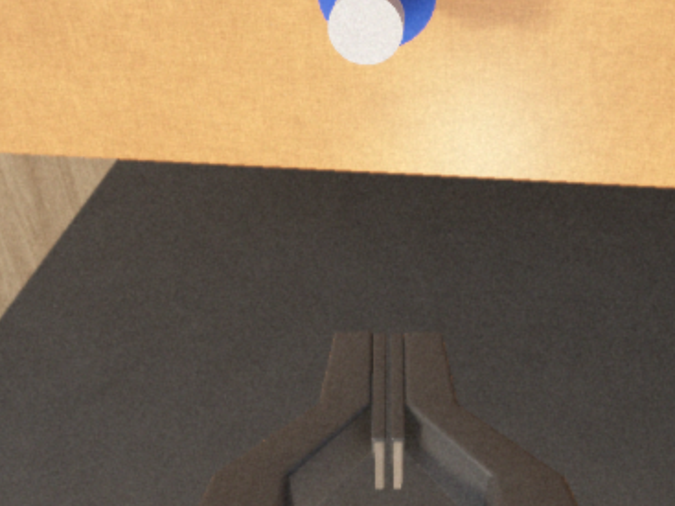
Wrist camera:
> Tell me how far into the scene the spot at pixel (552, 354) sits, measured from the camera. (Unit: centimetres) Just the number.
84.8
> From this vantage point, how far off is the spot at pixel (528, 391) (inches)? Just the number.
31.8
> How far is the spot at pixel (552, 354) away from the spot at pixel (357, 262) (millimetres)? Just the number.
279
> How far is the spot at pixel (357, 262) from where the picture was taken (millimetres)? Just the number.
991
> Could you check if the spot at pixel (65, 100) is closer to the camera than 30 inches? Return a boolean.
true
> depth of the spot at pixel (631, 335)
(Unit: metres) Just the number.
0.865
